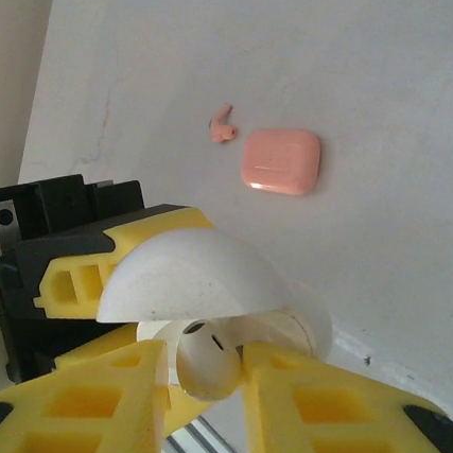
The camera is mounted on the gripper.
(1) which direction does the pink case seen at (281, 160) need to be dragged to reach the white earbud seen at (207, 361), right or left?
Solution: left
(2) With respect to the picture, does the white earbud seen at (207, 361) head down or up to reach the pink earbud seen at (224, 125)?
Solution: up
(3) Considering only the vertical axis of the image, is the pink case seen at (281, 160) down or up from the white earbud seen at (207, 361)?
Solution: up
